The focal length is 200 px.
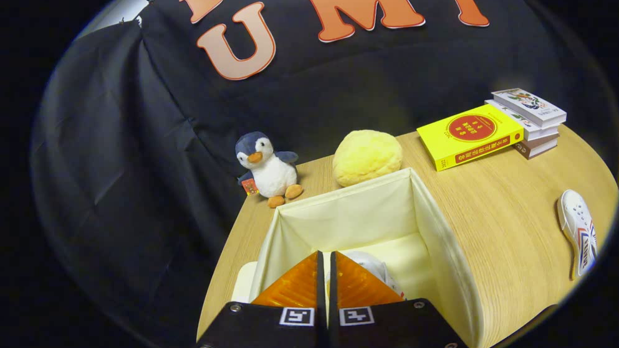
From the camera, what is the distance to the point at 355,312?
0.213 ft

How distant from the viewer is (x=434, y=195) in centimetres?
35.7

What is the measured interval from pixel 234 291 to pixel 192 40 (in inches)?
38.43

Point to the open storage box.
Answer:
(449,249)

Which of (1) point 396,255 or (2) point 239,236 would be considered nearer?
(1) point 396,255

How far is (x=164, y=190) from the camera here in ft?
2.410

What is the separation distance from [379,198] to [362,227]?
70 mm

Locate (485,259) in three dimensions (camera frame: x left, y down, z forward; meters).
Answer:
(-0.261, 0.154, 0.194)

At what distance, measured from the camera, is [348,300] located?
0.265ft

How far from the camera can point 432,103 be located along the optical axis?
56.2 cm

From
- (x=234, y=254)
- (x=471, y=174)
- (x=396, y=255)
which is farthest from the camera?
(x=234, y=254)

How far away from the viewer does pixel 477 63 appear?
41.0 cm

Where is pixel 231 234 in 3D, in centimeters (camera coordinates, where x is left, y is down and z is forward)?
(22.3, 19.6, 52.7)

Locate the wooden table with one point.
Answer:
(499, 211)

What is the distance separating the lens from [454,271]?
119 mm

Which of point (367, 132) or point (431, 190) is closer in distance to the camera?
point (431, 190)

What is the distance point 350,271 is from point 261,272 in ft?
0.433

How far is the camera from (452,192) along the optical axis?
0.341 meters

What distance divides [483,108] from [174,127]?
1.187 metres
